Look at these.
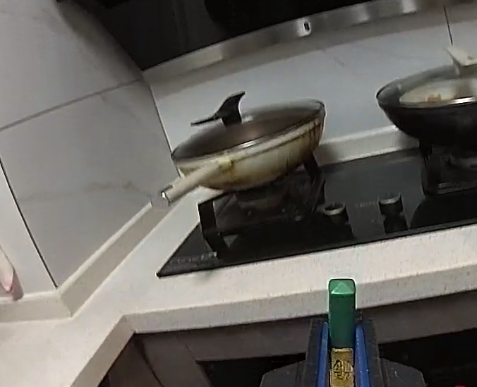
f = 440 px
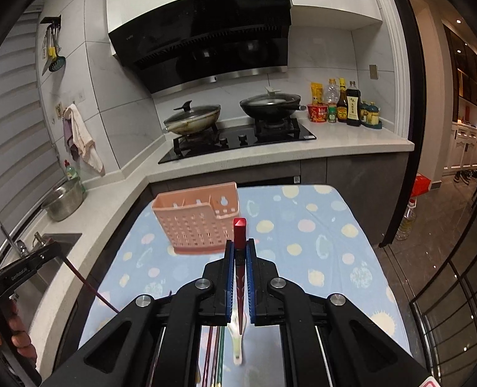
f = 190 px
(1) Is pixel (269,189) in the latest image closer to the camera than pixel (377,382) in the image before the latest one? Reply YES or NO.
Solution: NO.
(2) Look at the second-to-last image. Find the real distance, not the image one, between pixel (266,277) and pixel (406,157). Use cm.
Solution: Approximately 48 centimetres.
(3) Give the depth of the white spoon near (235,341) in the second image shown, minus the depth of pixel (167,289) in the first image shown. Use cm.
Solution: -48 centimetres.
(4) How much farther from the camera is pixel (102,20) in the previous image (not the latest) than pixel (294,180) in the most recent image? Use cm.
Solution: 16 centimetres.
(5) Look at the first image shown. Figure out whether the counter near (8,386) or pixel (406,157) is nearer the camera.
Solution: The counter near (8,386).
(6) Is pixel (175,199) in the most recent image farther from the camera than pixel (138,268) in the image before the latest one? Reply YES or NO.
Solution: NO.
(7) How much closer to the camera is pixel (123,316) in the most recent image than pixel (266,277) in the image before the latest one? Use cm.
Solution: 61 centimetres.
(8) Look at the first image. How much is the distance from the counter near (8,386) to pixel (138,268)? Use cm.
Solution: Approximately 36 centimetres.
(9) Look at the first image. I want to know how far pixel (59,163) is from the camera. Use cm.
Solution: Approximately 83 centimetres.
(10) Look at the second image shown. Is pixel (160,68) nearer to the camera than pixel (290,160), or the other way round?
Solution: Pixel (290,160).
